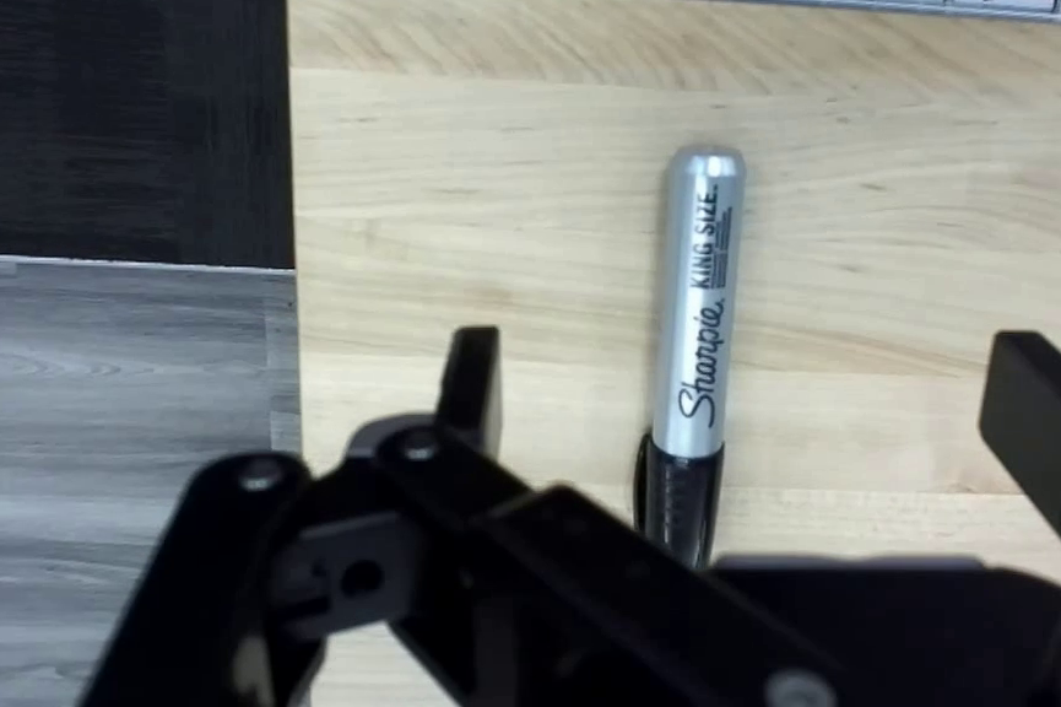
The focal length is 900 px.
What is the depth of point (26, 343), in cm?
115.7
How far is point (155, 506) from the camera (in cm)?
124.9
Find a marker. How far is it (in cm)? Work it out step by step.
Location: (704, 177)
Opposite edges: (658, 352), (729, 359)
Size in the image = √((729 − 658)² + (359 − 352)²) = 71 px
Physical size ≈ 2.0 cm
Distance = focal length × physical size ÷ size in the image = 900 × 2.0 ÷ 71 = 25.4 cm
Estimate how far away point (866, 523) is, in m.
0.30
